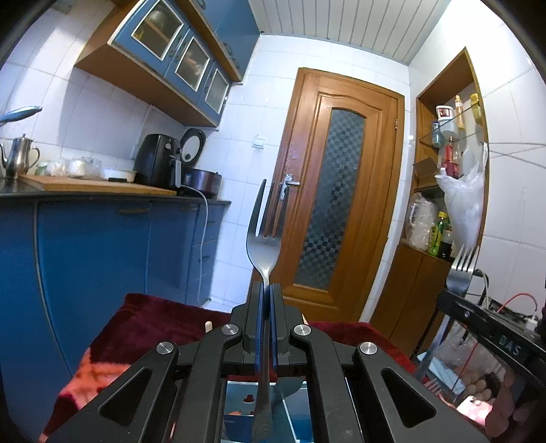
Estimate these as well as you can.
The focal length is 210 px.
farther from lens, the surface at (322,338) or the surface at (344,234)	The surface at (344,234).
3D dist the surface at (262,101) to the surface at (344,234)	113 cm.
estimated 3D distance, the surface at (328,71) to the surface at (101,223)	171 cm.
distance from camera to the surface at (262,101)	134 cm.
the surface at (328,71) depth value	122 cm.
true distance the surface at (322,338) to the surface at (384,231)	146 cm.
